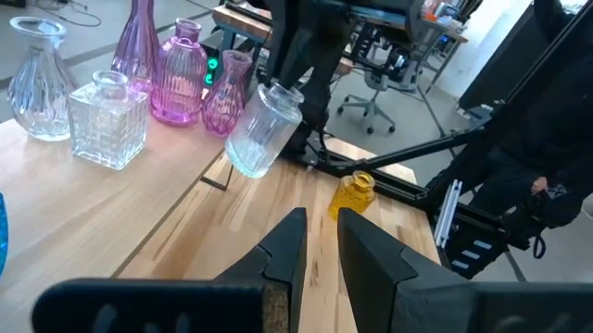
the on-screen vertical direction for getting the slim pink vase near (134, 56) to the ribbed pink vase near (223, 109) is down
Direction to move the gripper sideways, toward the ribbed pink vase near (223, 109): left.
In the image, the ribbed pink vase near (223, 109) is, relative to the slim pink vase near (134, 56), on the right.
